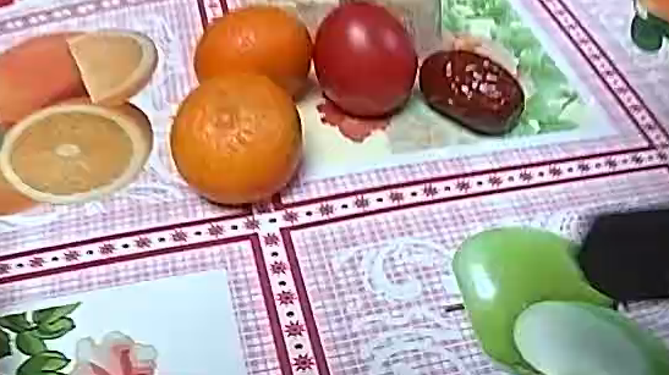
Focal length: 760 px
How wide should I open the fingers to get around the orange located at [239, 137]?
~33 mm
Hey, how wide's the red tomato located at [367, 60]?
~29 mm
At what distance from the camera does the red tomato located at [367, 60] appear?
~200 mm
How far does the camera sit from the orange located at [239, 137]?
~181 mm
